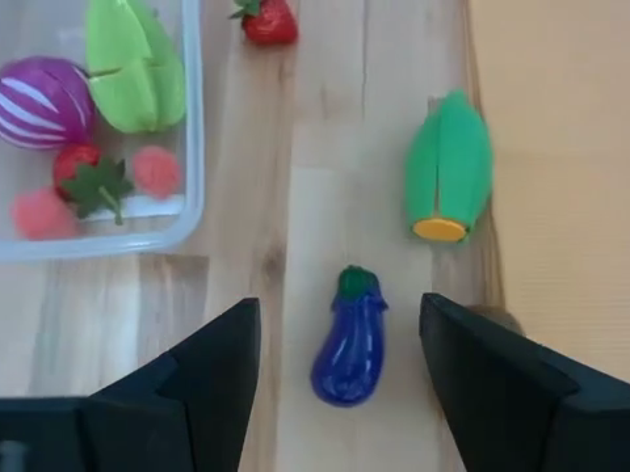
Input: If the blue eggplant were turned to face toward the strawberry near column 78, row 155, which way would it face in the image, right or left?
[A] left
[B] right
Output: [A]
Input: From the camera's perspective, is 'to the left of the blue eggplant' a wrong description of where the strawberry near column 78, row 155 is?
[A] no
[B] yes
Output: [A]
Input: To hold on to the striped purple ball with a single half-width crop, which side should I cut away, right or left?
[A] left
[B] right
Output: [B]
Input: Were the photo reflected across its vertical midline, where would the striped purple ball end up, right or left?
[A] right
[B] left
Output: [A]
